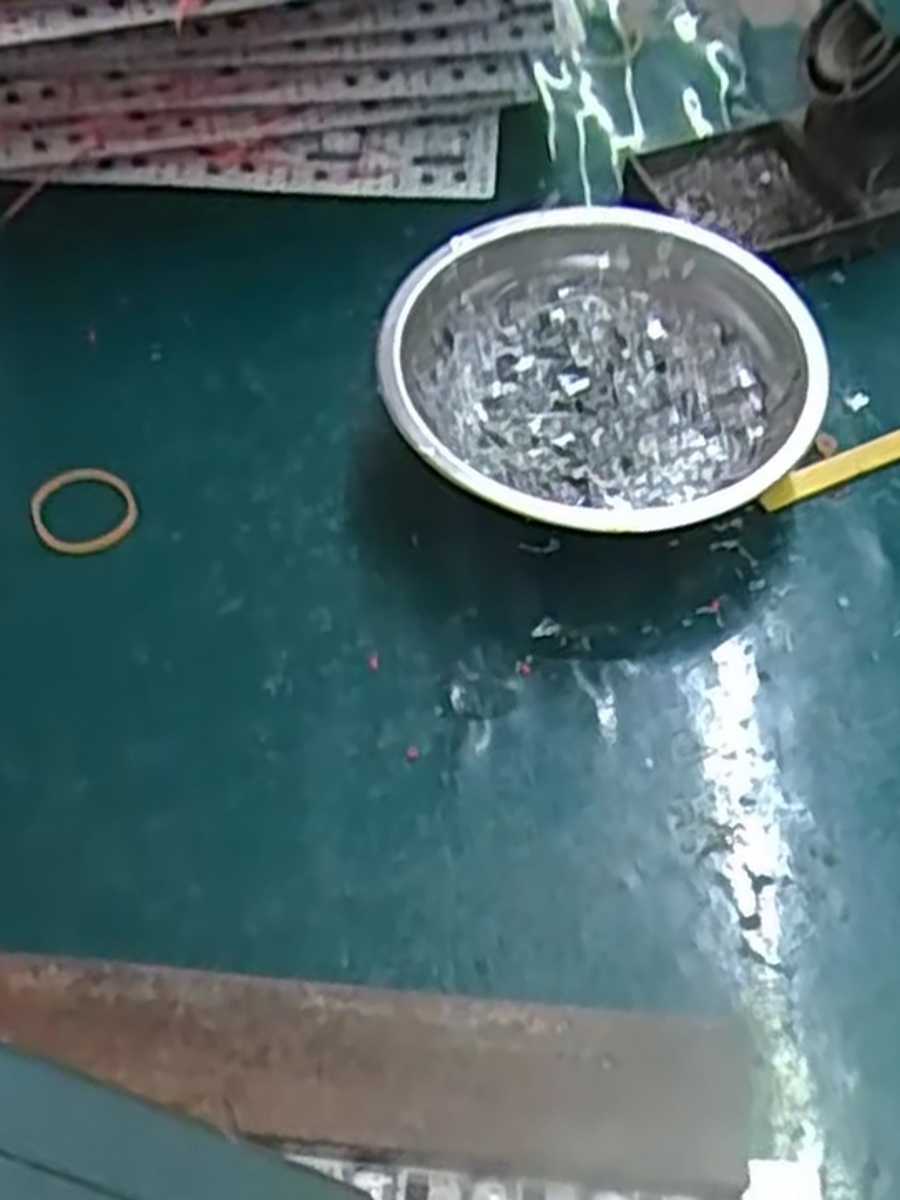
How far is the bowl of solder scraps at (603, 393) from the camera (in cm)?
35.9
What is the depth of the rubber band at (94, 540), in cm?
35.7
